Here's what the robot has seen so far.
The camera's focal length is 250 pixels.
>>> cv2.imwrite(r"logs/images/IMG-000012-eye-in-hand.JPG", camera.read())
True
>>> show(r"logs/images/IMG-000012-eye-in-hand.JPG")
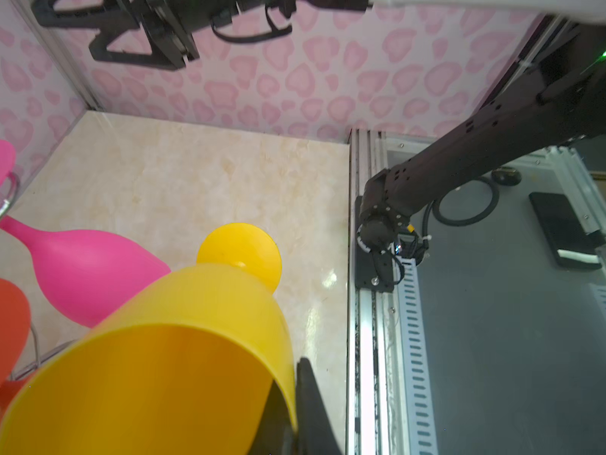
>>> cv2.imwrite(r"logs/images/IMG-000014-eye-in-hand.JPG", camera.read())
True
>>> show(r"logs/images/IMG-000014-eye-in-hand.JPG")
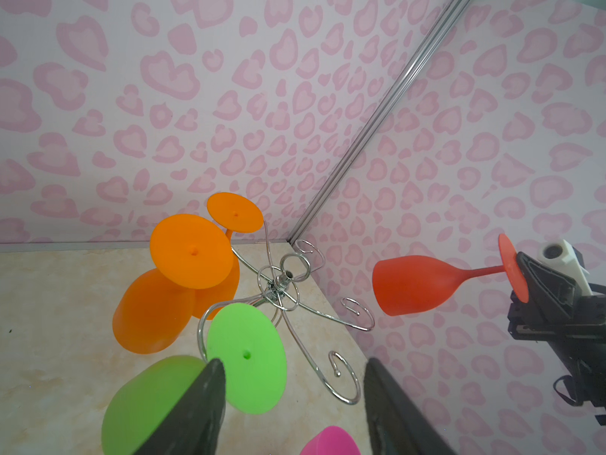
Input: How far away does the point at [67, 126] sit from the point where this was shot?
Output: 401 millimetres.
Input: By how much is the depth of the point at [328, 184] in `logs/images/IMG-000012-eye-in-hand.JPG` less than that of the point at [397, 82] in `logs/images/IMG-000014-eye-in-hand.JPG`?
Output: 203 millimetres.
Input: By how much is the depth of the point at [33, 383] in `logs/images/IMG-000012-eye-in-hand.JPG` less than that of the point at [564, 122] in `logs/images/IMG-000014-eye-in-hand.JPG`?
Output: 531 millimetres.
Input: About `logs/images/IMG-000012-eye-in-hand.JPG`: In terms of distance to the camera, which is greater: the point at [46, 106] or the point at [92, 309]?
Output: The point at [46, 106].
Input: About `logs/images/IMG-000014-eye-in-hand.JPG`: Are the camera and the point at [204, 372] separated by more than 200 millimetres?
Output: No.
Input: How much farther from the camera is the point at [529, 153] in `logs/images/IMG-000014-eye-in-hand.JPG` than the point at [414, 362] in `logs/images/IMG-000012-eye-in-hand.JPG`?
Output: 211 millimetres.
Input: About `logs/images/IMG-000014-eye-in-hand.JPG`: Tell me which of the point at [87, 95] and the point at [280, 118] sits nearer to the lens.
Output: The point at [87, 95].
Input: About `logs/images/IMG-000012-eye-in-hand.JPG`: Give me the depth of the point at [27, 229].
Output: 175 millimetres.
